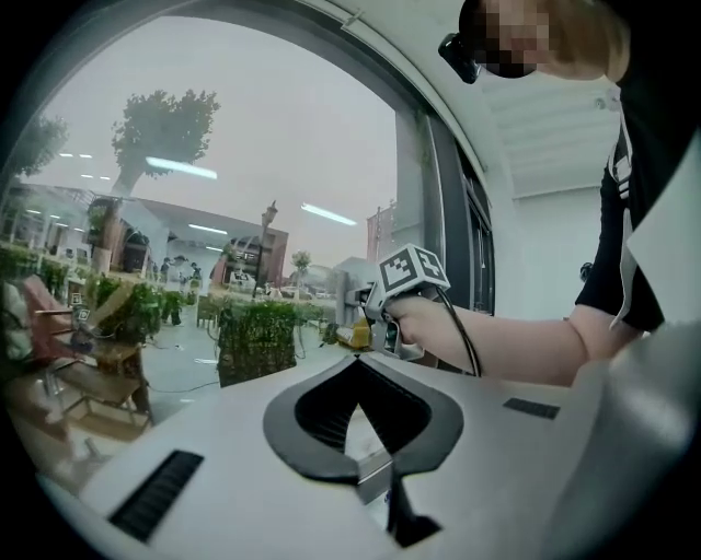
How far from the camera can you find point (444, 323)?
191mm

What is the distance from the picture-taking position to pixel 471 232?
675 mm

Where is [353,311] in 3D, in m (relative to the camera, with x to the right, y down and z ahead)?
(0.003, 0.074, 0.352)

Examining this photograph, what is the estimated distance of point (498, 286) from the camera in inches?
45.84

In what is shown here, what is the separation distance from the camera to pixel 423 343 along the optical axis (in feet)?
0.689

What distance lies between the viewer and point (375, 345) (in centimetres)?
25.6

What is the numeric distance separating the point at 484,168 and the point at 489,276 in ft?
3.681

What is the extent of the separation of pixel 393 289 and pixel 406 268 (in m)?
0.034

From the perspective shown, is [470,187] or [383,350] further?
[470,187]

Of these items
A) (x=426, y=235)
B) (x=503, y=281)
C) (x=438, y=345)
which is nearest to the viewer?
(x=438, y=345)

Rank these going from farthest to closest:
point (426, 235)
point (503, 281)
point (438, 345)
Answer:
point (503, 281), point (426, 235), point (438, 345)

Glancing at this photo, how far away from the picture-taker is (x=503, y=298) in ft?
3.698

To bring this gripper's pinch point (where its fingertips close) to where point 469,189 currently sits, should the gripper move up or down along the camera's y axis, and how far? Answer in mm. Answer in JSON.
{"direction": "up", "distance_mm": 577}

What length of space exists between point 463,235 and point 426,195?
1.039 feet

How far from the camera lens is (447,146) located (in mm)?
751

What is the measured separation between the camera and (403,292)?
0.235 meters

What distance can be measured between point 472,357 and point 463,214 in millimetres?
767

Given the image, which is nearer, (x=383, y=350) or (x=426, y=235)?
(x=383, y=350)

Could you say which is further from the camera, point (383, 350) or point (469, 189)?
point (469, 189)

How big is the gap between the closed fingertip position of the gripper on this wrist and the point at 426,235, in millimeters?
815

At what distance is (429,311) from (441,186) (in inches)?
34.16

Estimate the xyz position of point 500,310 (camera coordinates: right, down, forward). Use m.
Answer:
(1.285, 0.288, 1.135)

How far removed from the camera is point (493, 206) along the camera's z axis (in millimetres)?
1227

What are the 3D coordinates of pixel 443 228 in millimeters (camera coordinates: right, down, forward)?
(454, -244, 743)

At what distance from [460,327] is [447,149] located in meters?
1.094

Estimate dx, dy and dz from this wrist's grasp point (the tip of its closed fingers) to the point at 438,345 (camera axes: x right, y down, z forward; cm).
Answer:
(10.5, 3.5, 8.1)
